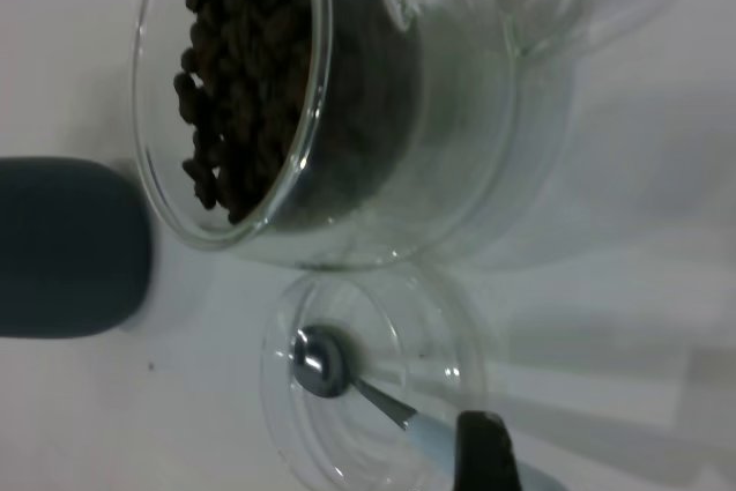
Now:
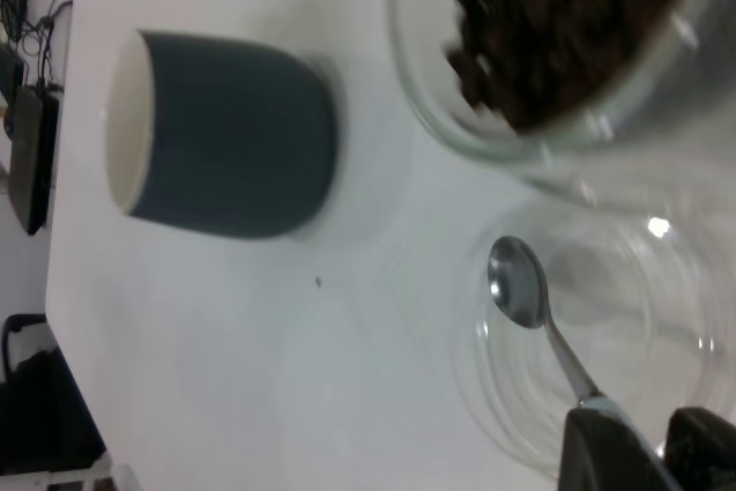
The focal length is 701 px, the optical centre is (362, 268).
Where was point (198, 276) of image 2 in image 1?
[42, 381]
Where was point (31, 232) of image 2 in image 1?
out of view
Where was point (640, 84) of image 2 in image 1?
[292, 187]
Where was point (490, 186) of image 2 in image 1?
[276, 261]
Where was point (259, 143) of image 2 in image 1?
[72, 248]
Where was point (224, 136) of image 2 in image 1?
[36, 246]
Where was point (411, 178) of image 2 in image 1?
[216, 261]
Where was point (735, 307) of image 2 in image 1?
[451, 333]
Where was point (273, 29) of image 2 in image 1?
[83, 140]
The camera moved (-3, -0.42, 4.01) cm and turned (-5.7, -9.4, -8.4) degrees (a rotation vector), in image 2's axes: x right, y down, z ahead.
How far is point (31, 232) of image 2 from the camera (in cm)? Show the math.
Same point in image 1: out of view, so can't triangulate
Estimated depth ~ 136.7 cm
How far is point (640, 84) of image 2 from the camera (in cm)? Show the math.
Same point in image 1: (292, 187)
Lens distortion: small
Without the rotation = (292, 187) rotated by (5.7, 9.4, 8.4) degrees = (425, 114)
Disparity in x = 425 - 640 = -215 px
Pixels from centre = 425 - 362 = 63 px
Depth = (focal length * move right - pixels from centre * move ahead) / disparity = (701 * (-3) - 63 * 4.01) / (-215) = (-2103 - 252.63) / (-215) = -2355.63 / (-215) = 11.0 cm
